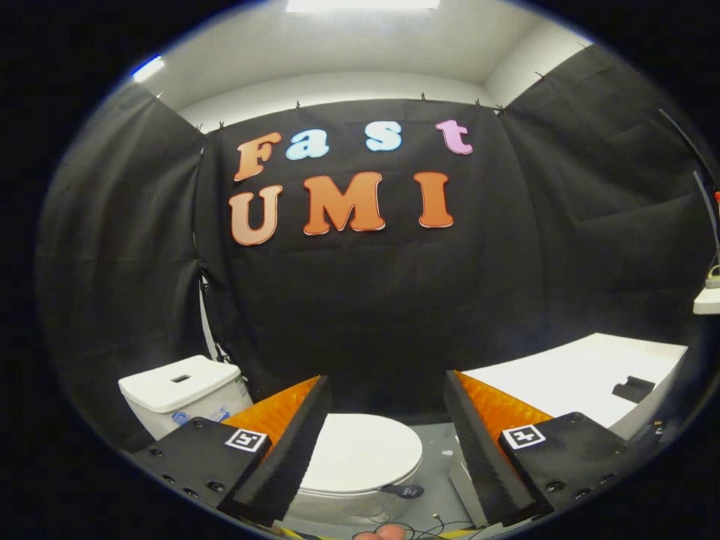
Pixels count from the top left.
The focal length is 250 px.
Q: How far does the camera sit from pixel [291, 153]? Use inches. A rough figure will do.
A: 49
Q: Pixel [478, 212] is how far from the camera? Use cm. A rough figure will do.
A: 116
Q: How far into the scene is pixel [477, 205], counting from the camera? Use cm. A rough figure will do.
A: 116
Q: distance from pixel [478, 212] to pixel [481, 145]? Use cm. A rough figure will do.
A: 53
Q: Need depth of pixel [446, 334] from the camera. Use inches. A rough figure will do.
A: 45
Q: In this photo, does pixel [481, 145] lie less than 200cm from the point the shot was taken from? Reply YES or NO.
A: YES
